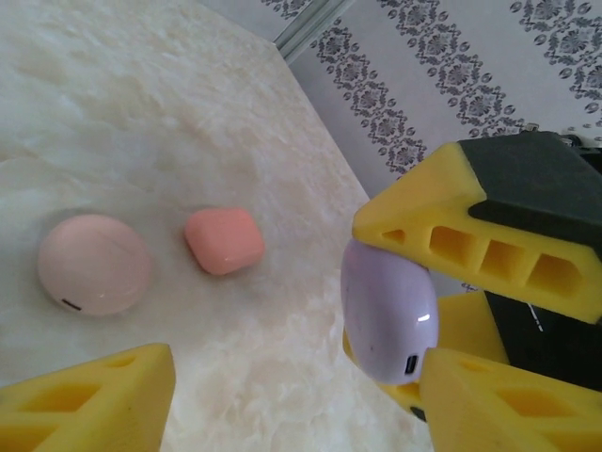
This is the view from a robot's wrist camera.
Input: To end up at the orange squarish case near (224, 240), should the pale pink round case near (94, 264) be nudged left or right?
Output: Right.
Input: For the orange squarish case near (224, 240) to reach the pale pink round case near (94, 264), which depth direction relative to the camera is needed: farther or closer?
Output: Closer.
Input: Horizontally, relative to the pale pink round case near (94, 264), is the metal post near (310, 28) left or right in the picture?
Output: Right.
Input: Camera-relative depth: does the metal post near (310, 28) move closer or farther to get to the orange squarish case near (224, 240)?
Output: Closer.
